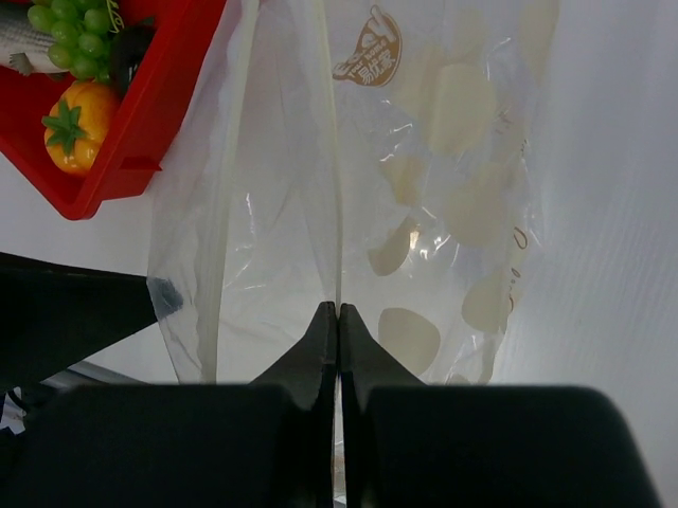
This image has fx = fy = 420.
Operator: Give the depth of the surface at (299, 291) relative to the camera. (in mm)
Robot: 361 mm
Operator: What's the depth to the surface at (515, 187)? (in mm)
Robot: 290 mm
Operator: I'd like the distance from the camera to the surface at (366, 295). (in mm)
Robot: 342 mm
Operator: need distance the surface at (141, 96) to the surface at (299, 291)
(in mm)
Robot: 192 mm
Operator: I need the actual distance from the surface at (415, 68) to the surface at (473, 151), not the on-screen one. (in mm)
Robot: 74 mm
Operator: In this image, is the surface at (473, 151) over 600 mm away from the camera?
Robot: no
